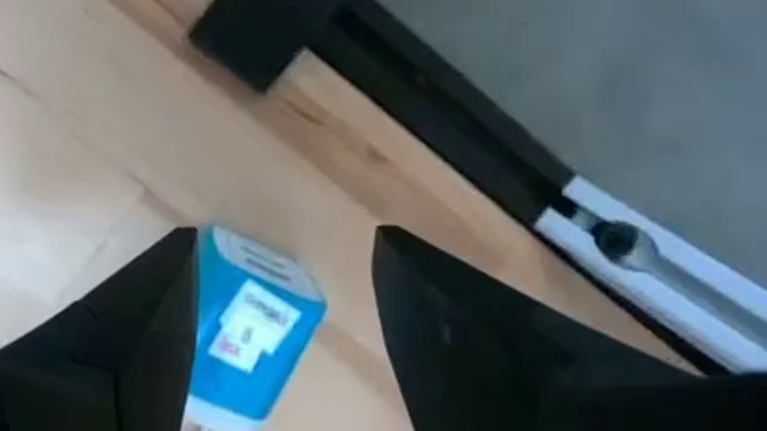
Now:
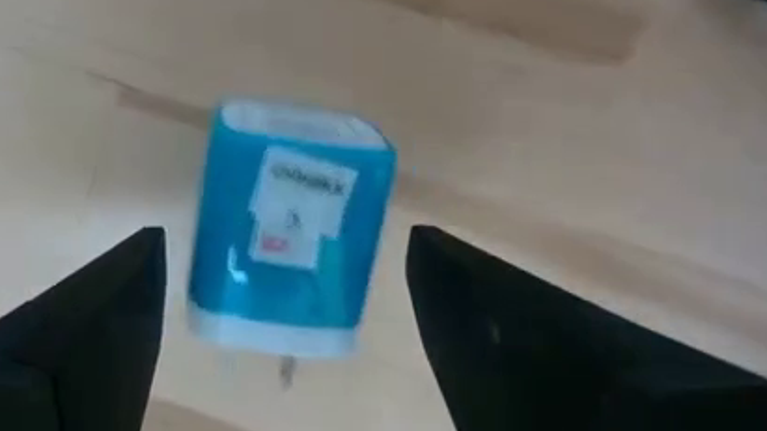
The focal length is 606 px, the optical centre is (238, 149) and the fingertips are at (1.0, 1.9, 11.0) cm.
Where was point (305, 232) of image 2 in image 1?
[252, 345]
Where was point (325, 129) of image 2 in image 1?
[282, 274]
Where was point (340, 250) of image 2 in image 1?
[270, 365]
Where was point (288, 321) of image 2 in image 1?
[218, 404]
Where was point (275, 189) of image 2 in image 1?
[242, 310]
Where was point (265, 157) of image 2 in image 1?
[243, 286]
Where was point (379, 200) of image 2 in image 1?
[306, 336]
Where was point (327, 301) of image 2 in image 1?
[250, 397]
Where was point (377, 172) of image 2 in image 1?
[311, 317]
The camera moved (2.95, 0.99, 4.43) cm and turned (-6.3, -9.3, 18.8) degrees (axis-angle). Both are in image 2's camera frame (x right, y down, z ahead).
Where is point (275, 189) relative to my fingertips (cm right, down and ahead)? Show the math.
Same point in image 1: (242, 310)
Lens distortion: small
With the camera's turn undone = (242, 310) rotated by (6.3, 9.3, -18.8) degrees = (380, 218)
Parallax in x = 380 - 275 = 105 px
Pixels from centre = 380 - 238 = 142 px
Depth = (focal length · move right - pixels from centre · move ahead) / parallax = (606 · 2.95 - 142 · 4.43) / 105 = (1787.7 - 629.06) / 105 = 1158.64 / 105 = 11.0 cm
Right of the camera = (x - centre x) · depth / focal length = (275 - 238) · 11.0 / 606 = 0.7 cm
Down from the camera = (y - centre y) · depth / focal length = (189 - 149) · 11.0 / 606 = 0.7 cm
From the fingertips = (right, down, depth) - fingertips = (0.7, 0.7, 11.0) - (1.0, 1.9, 11.0) = (-0.3, -1.2, 0.0) cm
Between the fingers? maybe
